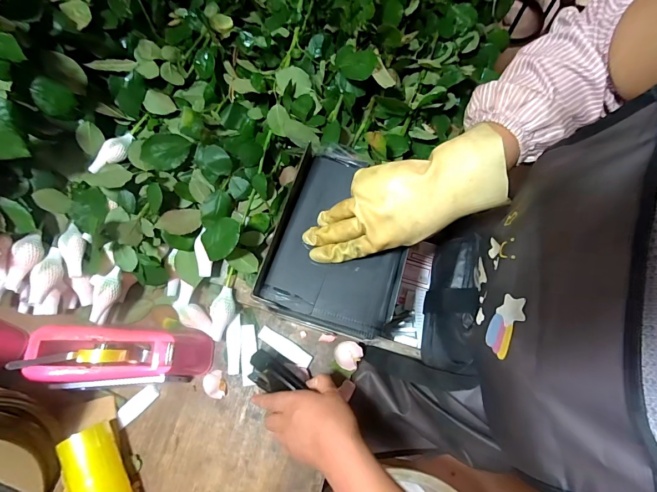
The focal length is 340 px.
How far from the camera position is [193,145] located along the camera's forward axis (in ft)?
1.745

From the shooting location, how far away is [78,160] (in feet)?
1.666

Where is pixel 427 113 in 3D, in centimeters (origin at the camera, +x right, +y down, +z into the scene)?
(14.5, -19.5, 50.4)

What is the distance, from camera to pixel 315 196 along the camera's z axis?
432 millimetres

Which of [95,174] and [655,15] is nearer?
[655,15]

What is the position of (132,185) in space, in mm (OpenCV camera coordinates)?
(-284, -87, 499)

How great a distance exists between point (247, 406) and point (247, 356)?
71 millimetres

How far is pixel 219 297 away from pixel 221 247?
89mm

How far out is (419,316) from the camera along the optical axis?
1.713 feet

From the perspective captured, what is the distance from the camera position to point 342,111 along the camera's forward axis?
1.683 ft

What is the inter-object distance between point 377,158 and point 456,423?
367 mm

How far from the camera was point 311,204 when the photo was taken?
1.407 ft

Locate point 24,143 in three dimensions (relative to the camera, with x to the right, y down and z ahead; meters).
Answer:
(-0.360, -0.122, 0.407)

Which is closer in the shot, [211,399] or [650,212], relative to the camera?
[650,212]

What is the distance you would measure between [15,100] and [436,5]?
24.67 inches

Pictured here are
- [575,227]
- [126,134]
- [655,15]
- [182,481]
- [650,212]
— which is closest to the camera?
[650,212]

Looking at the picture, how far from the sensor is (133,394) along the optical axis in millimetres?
504

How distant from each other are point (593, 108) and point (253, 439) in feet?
1.880

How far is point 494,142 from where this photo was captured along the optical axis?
321 millimetres

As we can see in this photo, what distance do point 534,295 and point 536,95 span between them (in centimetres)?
20.1

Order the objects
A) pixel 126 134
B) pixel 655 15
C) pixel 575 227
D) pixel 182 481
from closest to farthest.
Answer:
pixel 575 227 → pixel 655 15 → pixel 182 481 → pixel 126 134

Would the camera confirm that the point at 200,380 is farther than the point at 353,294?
Yes

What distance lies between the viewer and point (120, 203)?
0.501 meters
